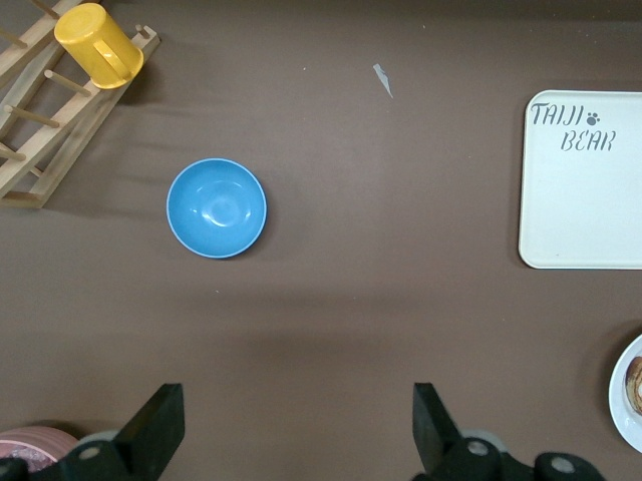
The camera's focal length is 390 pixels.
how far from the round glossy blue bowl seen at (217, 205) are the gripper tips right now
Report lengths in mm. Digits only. 438
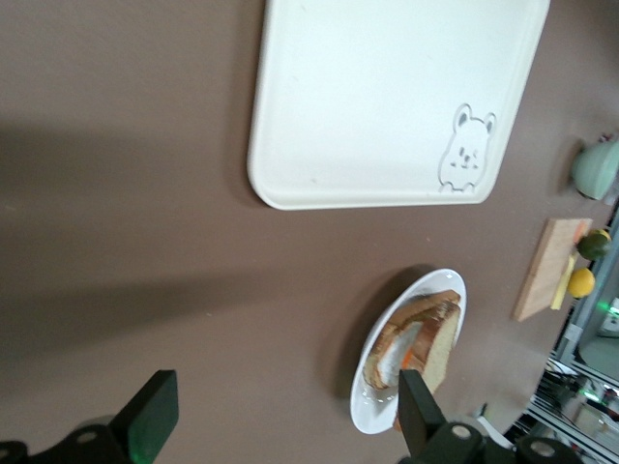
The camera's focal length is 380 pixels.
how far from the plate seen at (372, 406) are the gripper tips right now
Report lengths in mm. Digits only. 344
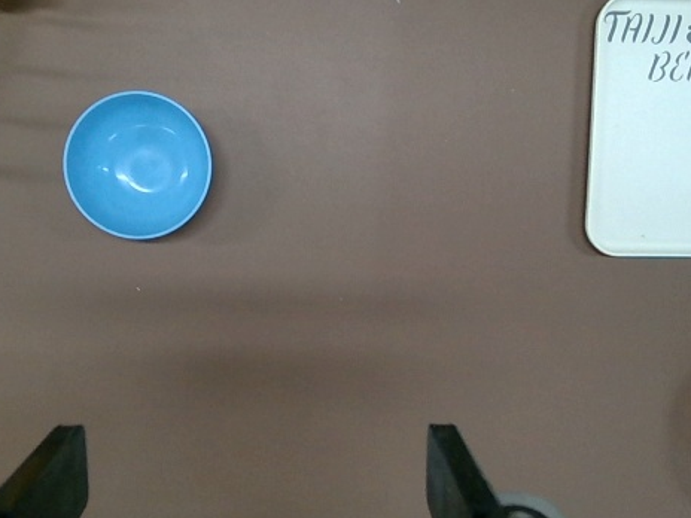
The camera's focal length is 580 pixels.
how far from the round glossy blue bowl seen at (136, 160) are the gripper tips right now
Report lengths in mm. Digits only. 439
